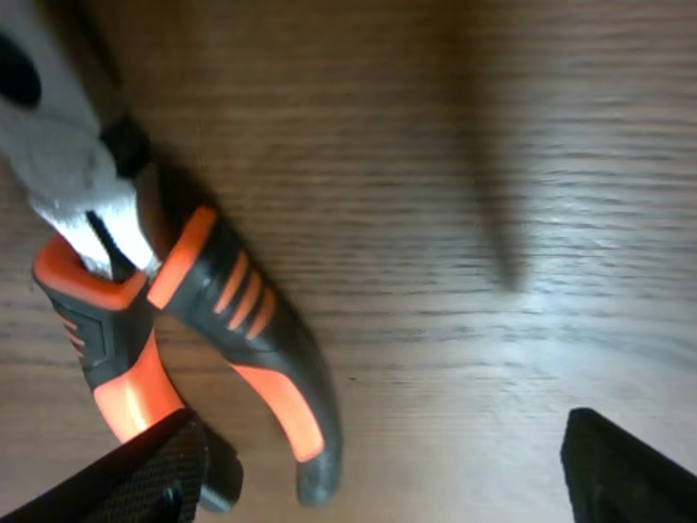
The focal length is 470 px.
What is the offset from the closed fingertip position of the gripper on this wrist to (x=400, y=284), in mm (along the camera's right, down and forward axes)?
(6, -29, 10)

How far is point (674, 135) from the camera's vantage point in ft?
0.265

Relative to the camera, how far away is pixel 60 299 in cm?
9.0

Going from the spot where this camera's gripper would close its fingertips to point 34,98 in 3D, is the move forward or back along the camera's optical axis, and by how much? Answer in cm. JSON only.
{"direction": "back", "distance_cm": 2.4}

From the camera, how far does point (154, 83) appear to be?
0.081 metres

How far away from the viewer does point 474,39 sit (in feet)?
0.243

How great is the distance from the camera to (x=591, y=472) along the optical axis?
0.260ft

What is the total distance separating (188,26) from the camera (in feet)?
0.248

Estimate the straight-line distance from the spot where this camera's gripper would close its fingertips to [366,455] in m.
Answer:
0.058

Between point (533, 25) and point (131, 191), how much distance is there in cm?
7.0

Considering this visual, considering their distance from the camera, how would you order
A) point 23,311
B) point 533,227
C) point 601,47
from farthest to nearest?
point 23,311 > point 533,227 > point 601,47

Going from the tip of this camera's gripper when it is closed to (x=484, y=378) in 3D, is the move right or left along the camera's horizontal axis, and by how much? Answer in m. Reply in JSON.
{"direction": "right", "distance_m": 0.030}

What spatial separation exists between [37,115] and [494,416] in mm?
125

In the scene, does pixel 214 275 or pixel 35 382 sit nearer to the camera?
pixel 214 275

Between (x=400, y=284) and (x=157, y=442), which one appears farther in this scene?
(x=400, y=284)

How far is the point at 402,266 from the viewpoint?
0.102m

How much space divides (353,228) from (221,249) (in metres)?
0.026

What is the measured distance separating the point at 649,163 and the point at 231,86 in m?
0.077

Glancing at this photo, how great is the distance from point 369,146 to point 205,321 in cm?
4.5

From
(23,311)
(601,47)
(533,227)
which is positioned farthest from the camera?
(23,311)

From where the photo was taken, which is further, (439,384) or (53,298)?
(439,384)

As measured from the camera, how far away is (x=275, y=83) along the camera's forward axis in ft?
0.263

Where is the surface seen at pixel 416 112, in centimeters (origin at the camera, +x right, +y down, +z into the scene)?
(1.2, -2.6, 8.1)

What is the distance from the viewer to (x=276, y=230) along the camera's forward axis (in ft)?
0.320

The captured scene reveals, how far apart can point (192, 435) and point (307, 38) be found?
0.075m

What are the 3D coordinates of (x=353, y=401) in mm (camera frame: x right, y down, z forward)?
(2, 39, 131)

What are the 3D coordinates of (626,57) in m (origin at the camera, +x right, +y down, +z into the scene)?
(0.045, -0.033, 0.074)
